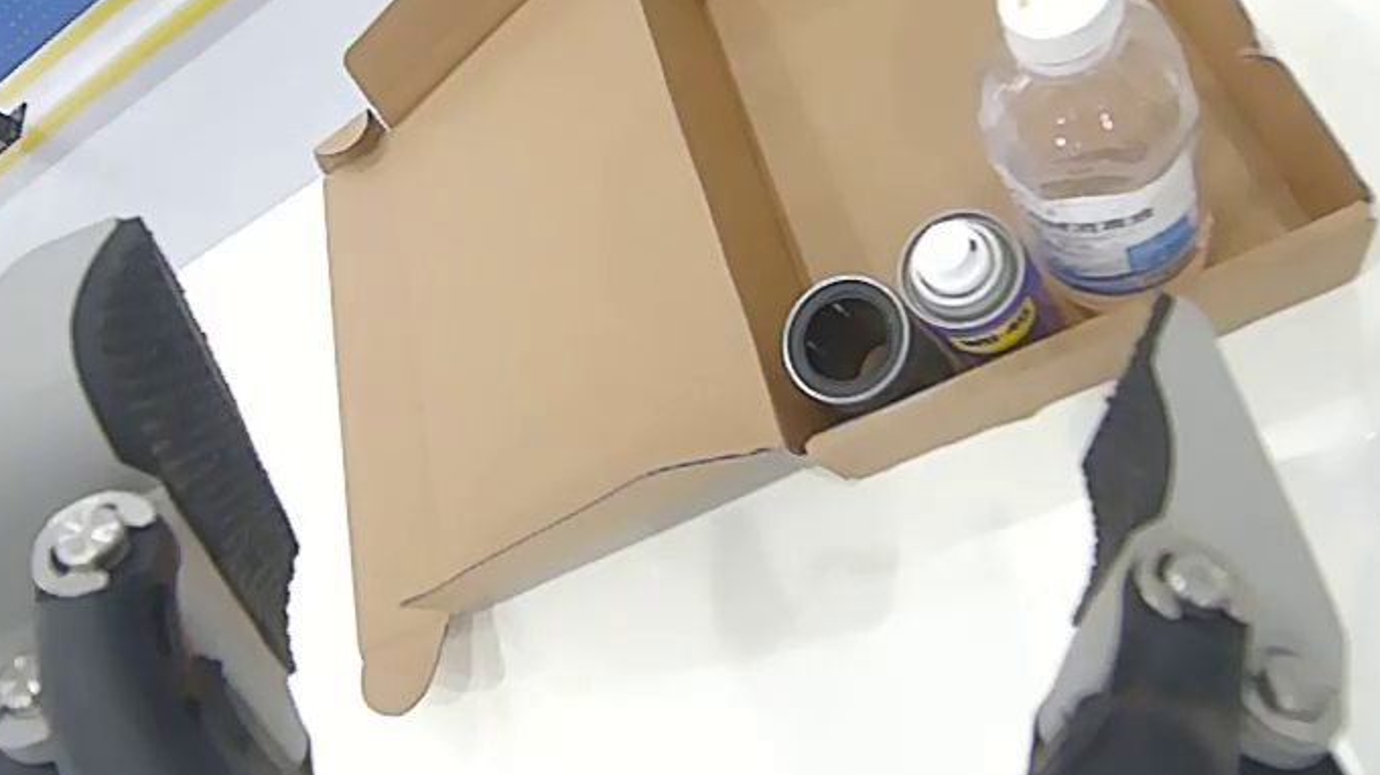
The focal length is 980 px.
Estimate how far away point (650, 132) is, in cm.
46.3
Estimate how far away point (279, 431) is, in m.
0.61
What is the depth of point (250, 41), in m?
2.37
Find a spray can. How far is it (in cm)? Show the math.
Pixel: (969, 278)
Edge pixels: (916, 316), (1028, 257)
Apparent size = √((1028 - 916)² + (316 - 257)²) = 127 px
Real size ≈ 4.2 cm
Distance = focal length × real size / apparent size = 980 × 4.2 / 127 = 32.4 cm
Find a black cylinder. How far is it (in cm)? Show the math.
Pixel: (851, 339)
Edge pixels: (804, 292), (898, 399)
Apparent size = √((898 - 804)² + (399 - 292)²) = 142 px
Real size ≈ 5.4 cm
Distance = focal length × real size / apparent size = 980 × 5.4 / 142 = 37.3 cm
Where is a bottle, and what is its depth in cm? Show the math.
Pixel: (1086, 94)
Edge pixels: (981, 122), (1198, 118)
Apparent size = √((1198 - 981)² + (122 - 118)²) = 217 px
Real size ≈ 6.2 cm
Distance = focal length × real size / apparent size = 980 × 6.2 / 217 = 28.0 cm
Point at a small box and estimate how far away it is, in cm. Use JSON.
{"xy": [688, 108], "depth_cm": 46.6}
